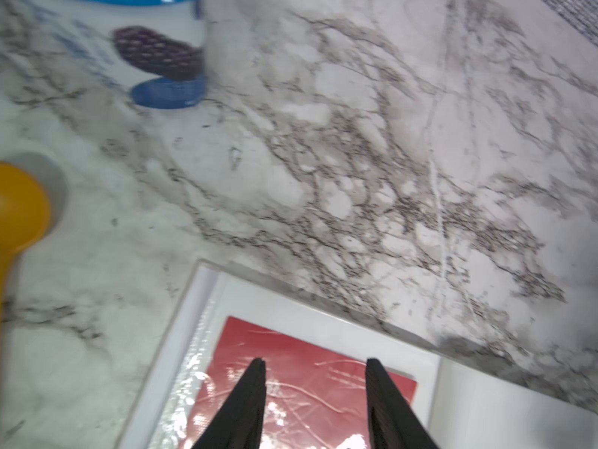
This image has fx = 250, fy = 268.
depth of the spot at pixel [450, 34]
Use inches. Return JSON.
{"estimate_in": 9.6}
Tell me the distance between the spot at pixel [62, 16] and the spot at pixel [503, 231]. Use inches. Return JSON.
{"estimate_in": 12.4}
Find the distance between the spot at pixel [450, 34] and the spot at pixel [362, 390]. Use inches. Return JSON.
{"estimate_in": 12.2}
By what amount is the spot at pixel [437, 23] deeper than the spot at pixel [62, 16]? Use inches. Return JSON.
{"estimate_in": 5.5}
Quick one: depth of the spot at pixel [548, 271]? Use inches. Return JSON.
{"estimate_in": 9.0}
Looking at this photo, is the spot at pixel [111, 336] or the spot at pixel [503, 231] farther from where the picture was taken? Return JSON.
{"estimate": "spot at pixel [503, 231]"}
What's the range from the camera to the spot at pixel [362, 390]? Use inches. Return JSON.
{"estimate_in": 6.5}
